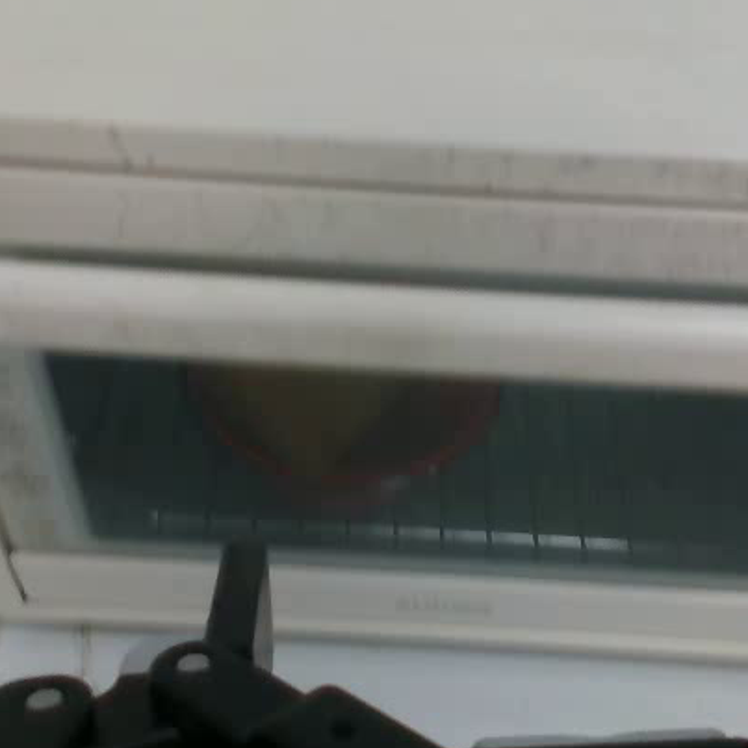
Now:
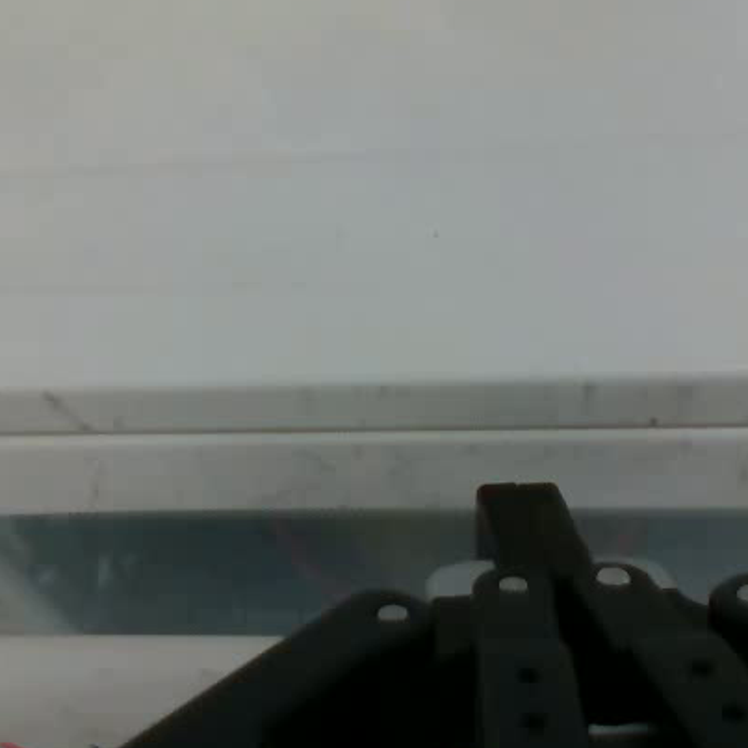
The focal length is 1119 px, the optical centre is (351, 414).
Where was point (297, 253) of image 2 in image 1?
[284, 69]
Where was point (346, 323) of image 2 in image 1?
[315, 107]
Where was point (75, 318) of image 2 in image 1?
[131, 90]
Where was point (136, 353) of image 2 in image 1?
[174, 111]
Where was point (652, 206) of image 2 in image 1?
[515, 66]
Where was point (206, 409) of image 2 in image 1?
[218, 152]
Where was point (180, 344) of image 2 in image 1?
[204, 108]
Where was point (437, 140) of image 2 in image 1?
[379, 21]
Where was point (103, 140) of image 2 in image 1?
[151, 0]
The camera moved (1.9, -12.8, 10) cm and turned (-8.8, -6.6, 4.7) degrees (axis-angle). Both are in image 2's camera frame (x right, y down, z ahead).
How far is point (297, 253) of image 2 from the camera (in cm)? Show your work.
In image 1: (284, 69)
Lens distortion: small
With the camera's turn undone = (284, 69) rotated by (8.8, 6.6, -4.7) degrees = (376, -128)
Parallax in y = -128 - 253 = -381 px
Pixels from centre = -128 - 414 = -542 px
Depth = (focal length * move down - pixels from centre * move ahead) / parallax = (1119 * (-12.8) - (-542) * 10) / (-381) = (-14323.2 - (-5420)) / (-381) = -8903.2 / (-381) = 23.4 cm
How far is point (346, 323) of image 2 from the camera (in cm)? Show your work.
In image 1: (315, 107)
Lens distortion: small
With the camera's turn undone = (315, 107) rotated by (8.8, 6.6, -4.7) degrees = (412, -89)
Parallax in y = -89 - 323 = -412 px
Pixels from centre = -89 - 414 = -503 px
Depth = (focal length * move down - pixels from centre * move ahead) / parallax = (1119 * (-12.8) - (-503) * 10) / (-412) = (-14323.2 - (-5030)) / (-412) = -9293.2 / (-412) = 22.6 cm
